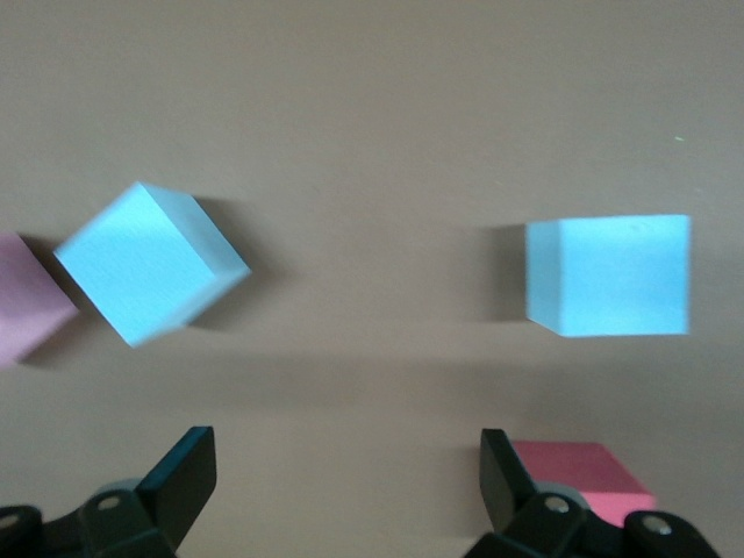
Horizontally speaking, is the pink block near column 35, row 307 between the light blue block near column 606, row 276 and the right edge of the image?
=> No.
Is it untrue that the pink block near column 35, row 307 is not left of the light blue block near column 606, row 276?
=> Yes.
